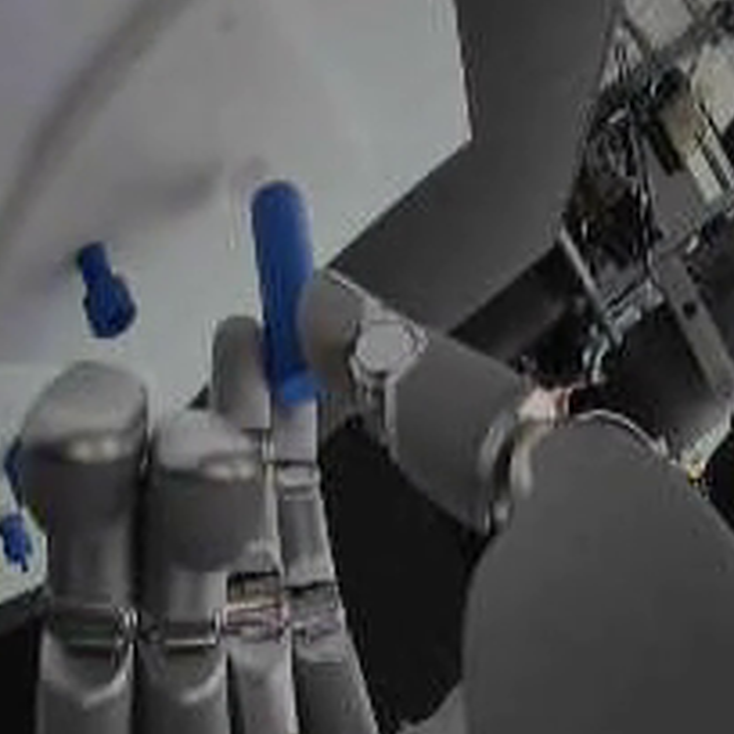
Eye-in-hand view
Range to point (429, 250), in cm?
I'd estimate 33.9cm.
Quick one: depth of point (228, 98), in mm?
I'd estimate 123mm.
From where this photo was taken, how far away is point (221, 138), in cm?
Approximately 13.2cm.
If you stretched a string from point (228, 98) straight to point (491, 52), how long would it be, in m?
They're about 0.114m apart.
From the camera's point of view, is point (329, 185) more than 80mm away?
yes
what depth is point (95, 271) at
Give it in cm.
11.9cm, roughly.
